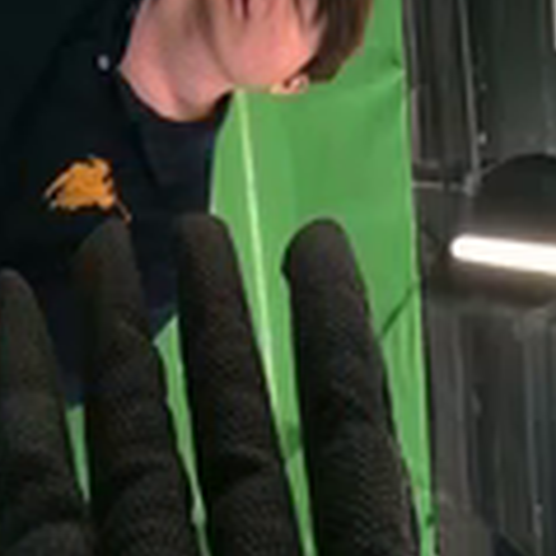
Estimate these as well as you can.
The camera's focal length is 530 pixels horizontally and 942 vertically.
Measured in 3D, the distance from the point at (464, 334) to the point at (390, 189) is 4.9 feet.
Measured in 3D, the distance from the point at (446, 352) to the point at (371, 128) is 5.4 feet.
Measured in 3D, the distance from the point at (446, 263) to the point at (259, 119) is 5.7 feet.
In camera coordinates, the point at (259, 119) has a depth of 4.8 feet.
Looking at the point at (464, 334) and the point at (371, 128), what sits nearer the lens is the point at (371, 128).
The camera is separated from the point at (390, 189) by 5.1 feet.
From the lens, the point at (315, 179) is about 4.9 feet away.
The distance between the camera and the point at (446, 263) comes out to 9.5 feet.
